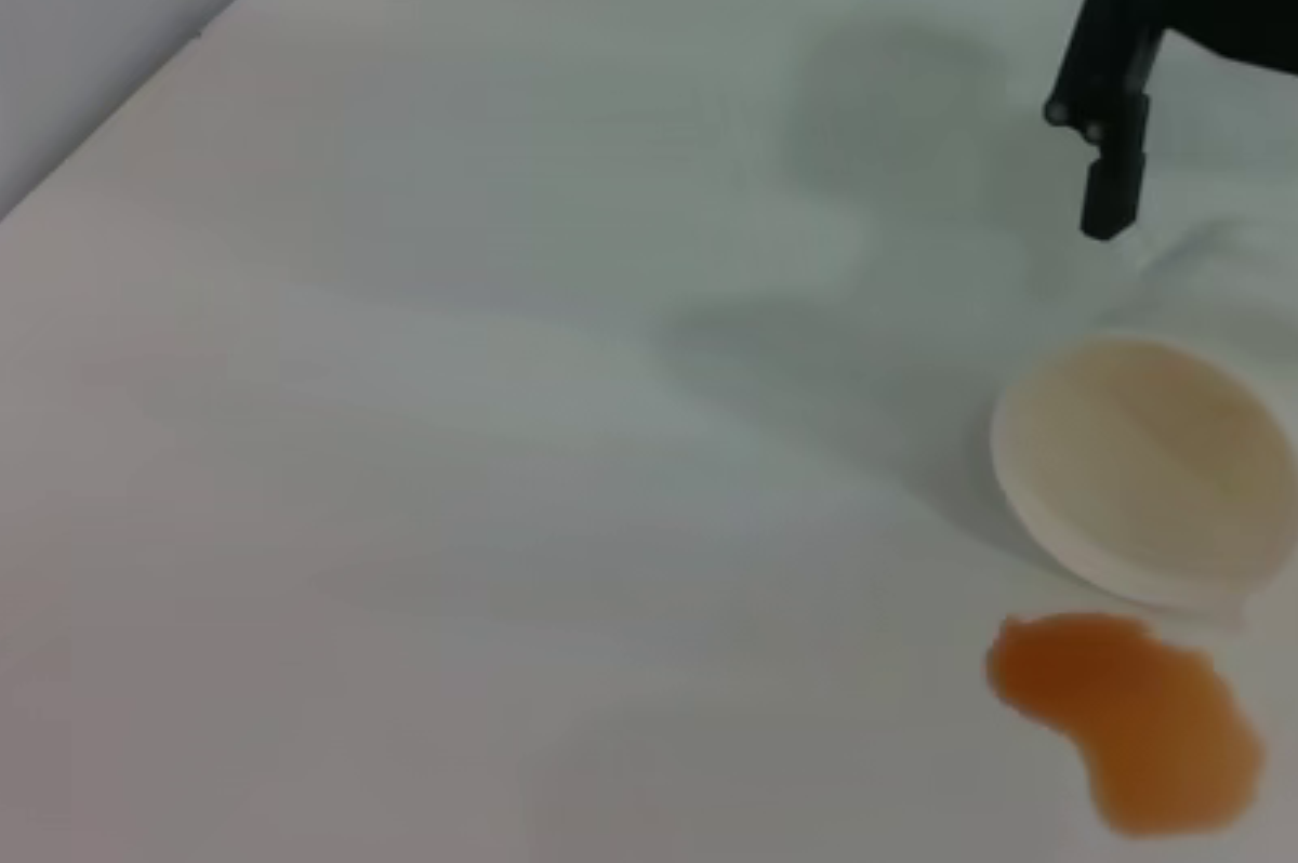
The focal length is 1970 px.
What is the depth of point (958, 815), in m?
0.412
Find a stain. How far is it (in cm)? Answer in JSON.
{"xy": [1173, 751], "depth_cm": 42.8}
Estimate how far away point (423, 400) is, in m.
0.509
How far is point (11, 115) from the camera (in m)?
0.566
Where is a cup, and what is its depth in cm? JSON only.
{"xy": [1150, 449], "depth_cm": 49.8}
